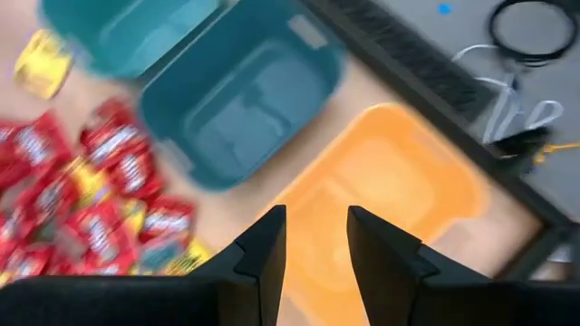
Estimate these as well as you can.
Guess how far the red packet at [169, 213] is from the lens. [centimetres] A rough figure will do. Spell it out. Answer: Thirty-six centimetres
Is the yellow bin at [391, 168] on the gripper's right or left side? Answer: Right
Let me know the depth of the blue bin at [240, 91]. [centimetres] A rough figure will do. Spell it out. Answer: Thirty-eight centimetres
